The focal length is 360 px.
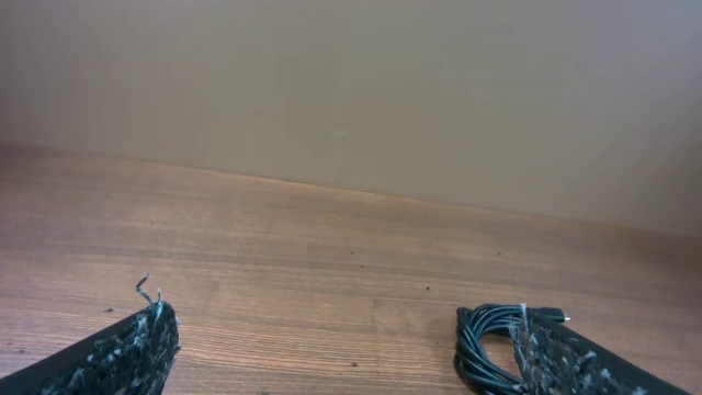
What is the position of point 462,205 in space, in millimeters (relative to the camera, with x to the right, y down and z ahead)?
(208, 13, 669)

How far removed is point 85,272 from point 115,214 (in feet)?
0.379

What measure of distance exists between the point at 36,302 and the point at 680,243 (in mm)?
1001

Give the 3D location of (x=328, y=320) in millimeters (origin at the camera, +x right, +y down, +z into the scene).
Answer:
(-23, 120, 350)

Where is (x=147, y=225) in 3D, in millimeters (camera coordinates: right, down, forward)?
(-252, 33, 437)

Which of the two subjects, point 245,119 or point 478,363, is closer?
point 478,363

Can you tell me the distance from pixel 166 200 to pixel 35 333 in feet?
0.787

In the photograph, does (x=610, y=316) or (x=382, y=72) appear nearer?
(x=610, y=316)

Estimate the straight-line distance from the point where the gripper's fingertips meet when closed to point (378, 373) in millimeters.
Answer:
242

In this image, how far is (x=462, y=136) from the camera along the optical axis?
615 millimetres

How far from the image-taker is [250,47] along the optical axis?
0.537m

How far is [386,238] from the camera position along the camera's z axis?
512 millimetres

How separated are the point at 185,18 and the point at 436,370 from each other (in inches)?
22.06

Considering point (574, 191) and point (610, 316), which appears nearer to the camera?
point (610, 316)

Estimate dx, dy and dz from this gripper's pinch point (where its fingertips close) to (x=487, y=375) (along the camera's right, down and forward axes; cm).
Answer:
(11.5, 11.6, 20.2)

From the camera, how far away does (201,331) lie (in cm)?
31.1

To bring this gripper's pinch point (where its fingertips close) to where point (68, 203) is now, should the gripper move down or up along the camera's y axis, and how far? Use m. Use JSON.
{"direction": "up", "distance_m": 0.027}

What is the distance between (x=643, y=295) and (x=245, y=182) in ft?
2.030

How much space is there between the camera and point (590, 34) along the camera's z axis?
55.0cm

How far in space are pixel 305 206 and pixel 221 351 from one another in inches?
11.21

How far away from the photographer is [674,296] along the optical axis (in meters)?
0.508

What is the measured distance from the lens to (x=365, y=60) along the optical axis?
0.553 m

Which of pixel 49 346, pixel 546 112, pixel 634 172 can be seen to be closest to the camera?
pixel 49 346

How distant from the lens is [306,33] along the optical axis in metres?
0.532

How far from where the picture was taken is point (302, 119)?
1.930ft

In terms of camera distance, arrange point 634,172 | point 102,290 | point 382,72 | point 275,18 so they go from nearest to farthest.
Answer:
point 102,290, point 275,18, point 382,72, point 634,172

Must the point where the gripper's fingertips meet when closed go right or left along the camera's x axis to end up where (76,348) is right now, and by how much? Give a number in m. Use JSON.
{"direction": "left", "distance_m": 0.051}
